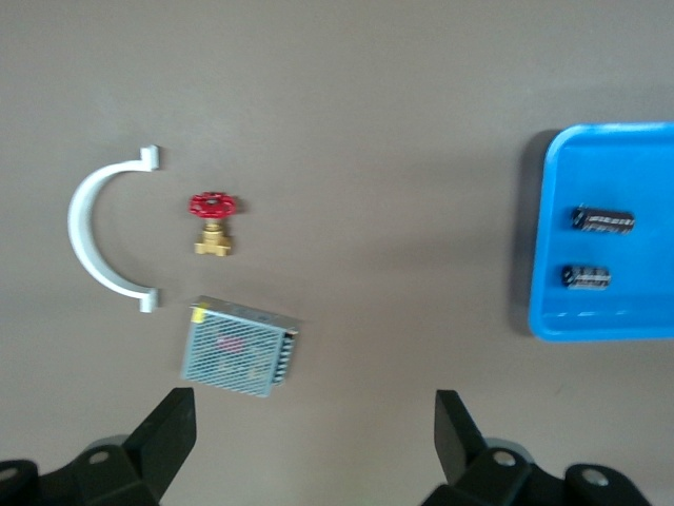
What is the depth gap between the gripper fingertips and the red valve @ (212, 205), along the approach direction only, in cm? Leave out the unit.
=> 30.0
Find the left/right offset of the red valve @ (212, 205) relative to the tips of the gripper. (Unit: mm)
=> 133 to the left
